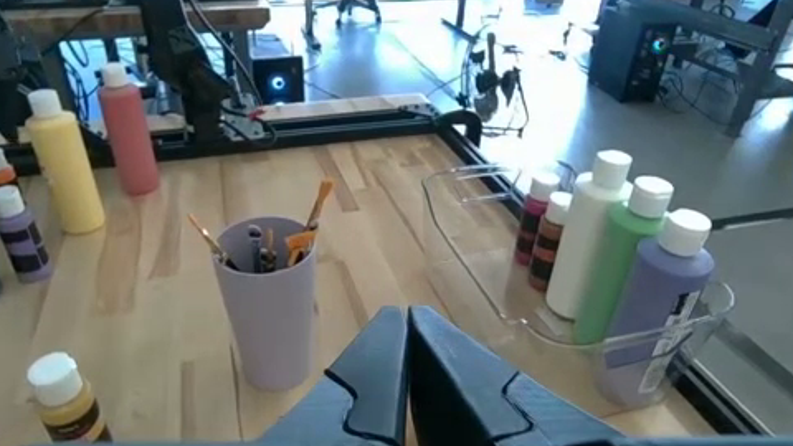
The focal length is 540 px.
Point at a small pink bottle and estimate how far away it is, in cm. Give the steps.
Position in the image: (121, 94)
Opposite edges: (111, 62), (144, 194)
Size in pixels = sqrt((144 - 111)^2 + (194 - 62)^2) = 136 px
Actual size ≈ 16.6 cm
Distance from the camera = focal length * actual size / size in pixels = 540 * 16.6 / 136 = 65.9 cm
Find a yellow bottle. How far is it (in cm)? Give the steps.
Position in the image: (55, 131)
Opposite edges: (40, 89), (87, 232)
Size in pixels = sqrt((87 - 40)^2 + (232 - 89)^2) = 151 px
Actual size ≈ 16.5 cm
Distance from the camera = focal length * actual size / size in pixels = 540 * 16.5 / 151 = 59.0 cm
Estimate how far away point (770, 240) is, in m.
2.063
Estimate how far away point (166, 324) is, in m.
0.505
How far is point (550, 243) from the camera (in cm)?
52.2
